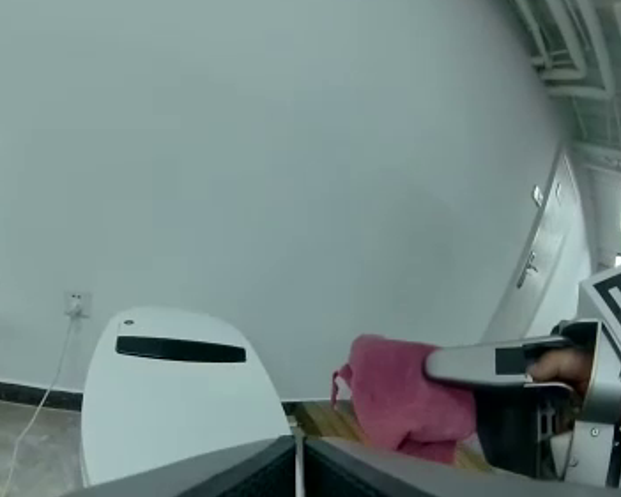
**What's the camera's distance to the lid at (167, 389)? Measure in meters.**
0.404

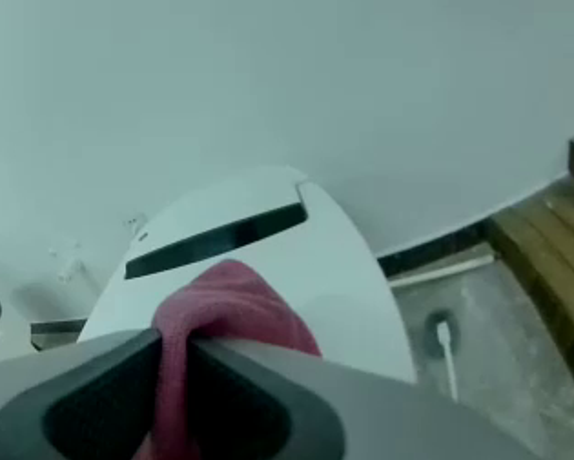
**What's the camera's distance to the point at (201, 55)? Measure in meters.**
0.476

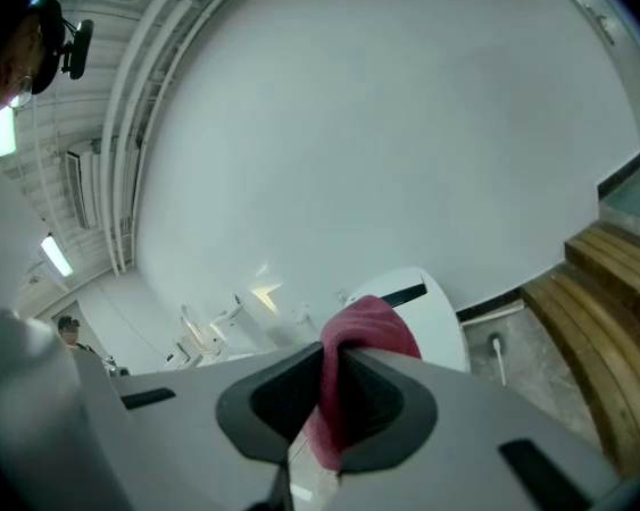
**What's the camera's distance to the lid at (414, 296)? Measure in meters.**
0.491

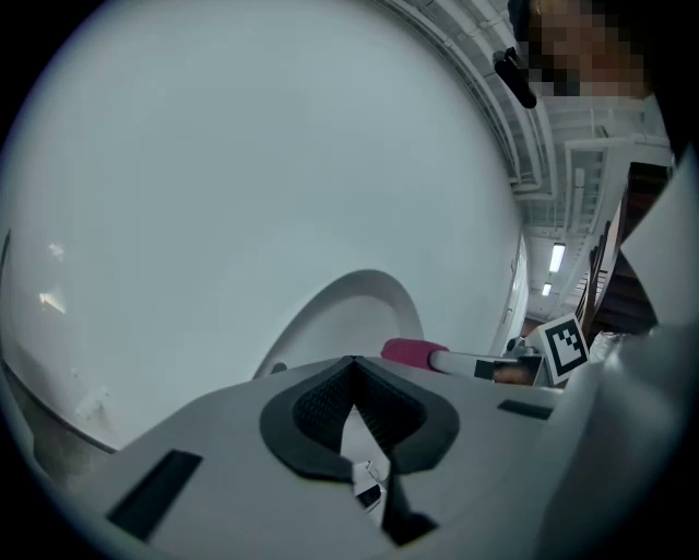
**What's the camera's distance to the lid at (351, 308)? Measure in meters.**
0.262

